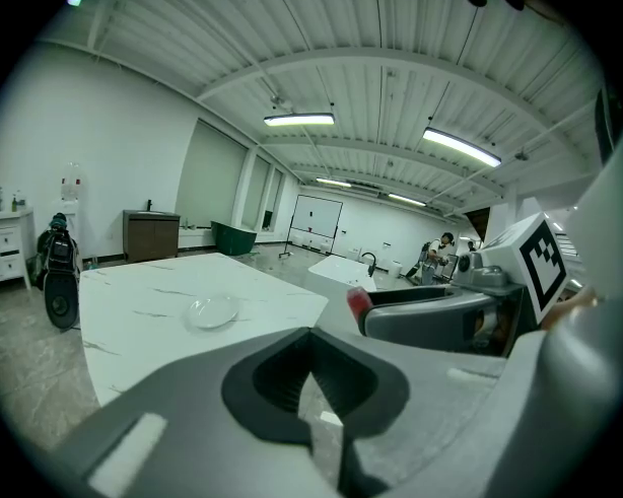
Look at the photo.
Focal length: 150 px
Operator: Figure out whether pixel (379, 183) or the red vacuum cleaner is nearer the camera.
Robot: Not visible
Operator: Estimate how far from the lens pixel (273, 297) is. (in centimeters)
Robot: 55 cm
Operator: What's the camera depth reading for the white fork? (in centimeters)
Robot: No white fork in this image
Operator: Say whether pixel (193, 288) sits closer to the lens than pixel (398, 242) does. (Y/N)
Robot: Y
